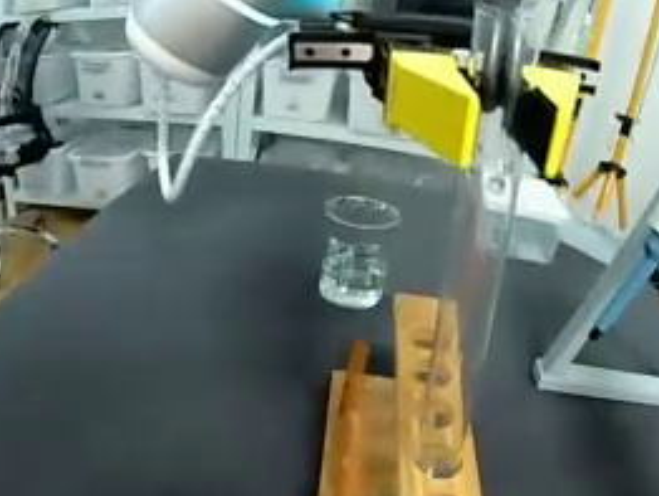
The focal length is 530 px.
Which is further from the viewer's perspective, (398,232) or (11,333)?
(398,232)

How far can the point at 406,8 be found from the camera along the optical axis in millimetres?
225

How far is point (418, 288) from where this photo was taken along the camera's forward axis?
51.0cm

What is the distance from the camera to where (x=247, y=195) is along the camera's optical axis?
2.227ft

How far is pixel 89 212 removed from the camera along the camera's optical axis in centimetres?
234.5

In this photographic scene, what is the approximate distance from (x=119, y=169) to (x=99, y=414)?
6.308 ft

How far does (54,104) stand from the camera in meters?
2.039

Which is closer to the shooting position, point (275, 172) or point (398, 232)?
point (398, 232)

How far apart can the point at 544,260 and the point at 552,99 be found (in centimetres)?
49.6

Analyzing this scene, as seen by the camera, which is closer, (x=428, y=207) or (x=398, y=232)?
(x=398, y=232)

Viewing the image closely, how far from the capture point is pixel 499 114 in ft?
0.472

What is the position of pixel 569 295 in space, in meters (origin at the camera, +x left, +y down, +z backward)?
(-0.260, 0.045, -0.535)

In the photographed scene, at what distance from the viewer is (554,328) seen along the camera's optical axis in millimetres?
474

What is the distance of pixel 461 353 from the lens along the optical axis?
0.590 ft

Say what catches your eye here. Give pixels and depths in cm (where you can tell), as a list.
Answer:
- held tube [489, 195]: 15.1 cm
- glass beaker [355, 248]

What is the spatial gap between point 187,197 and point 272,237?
0.153 meters

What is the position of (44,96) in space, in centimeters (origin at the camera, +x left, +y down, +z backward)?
(122.7, -69.8, -200.4)

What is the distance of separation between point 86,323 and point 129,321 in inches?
1.49
